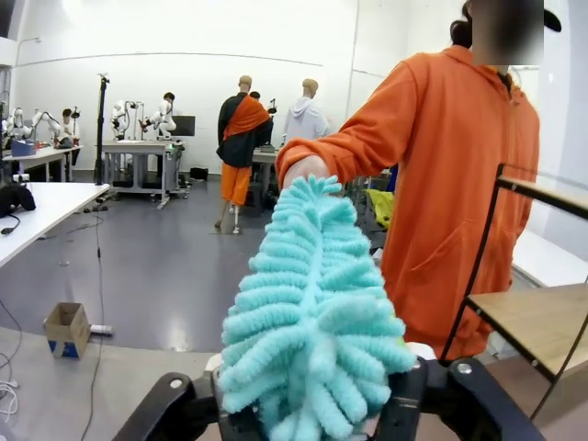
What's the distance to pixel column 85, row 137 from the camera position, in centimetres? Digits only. 536.7
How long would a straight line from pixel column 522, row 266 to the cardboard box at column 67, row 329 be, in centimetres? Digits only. 207.8
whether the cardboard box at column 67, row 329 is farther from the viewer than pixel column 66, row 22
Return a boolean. false
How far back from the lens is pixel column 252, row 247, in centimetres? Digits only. 320.5
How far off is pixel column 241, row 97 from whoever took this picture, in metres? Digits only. 3.094
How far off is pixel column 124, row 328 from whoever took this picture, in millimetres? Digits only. 1765
